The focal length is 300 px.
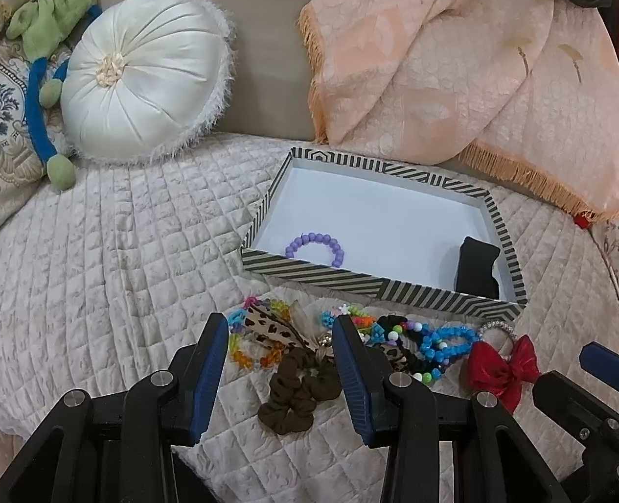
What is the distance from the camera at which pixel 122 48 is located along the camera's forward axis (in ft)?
1.247

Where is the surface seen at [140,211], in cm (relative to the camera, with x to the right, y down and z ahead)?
(-24.5, -5.9, 38.8)

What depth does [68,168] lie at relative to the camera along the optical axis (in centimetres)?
41.3

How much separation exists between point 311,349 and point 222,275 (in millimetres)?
135

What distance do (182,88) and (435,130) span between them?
43.9 centimetres

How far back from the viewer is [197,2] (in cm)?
40.2

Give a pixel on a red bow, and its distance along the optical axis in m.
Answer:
(500, 367), 0.234 m

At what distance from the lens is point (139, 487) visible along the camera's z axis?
0.038 metres

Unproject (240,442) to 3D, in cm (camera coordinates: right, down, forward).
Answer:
(-5.2, 15.3, 20.3)

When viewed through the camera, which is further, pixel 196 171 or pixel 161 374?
pixel 196 171

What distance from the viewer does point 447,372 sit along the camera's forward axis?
0.255 metres

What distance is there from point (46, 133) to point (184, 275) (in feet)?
1.584

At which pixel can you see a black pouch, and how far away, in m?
(477, 265), 0.311 m

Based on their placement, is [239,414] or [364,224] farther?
[364,224]

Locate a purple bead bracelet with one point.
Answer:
[315, 246]

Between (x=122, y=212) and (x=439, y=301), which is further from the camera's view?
(x=122, y=212)

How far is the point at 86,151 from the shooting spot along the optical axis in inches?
17.46

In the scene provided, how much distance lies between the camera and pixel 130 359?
236mm

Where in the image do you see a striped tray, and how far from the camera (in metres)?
(312,270), 0.299 metres

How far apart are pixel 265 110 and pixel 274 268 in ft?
1.329

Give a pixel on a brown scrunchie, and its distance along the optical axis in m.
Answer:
(300, 394), 0.216 m

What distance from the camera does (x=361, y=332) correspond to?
269 mm

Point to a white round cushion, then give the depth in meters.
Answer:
[141,78], 0.396 meters
